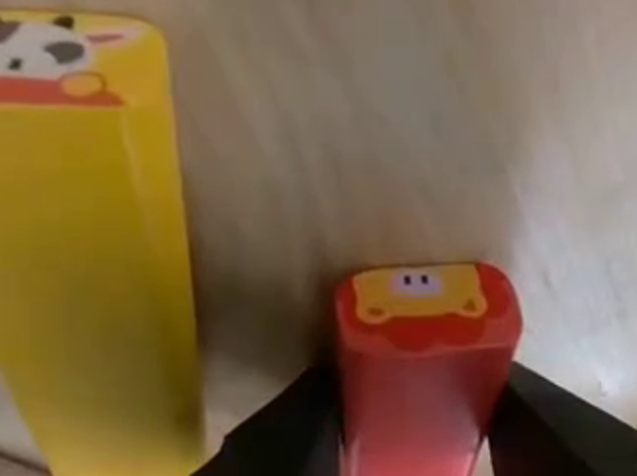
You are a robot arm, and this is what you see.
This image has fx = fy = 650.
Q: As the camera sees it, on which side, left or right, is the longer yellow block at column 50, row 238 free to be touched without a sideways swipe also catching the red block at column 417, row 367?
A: left
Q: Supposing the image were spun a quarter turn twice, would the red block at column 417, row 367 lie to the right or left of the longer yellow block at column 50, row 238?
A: left
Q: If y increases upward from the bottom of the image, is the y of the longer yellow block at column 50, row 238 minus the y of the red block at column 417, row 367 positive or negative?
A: positive
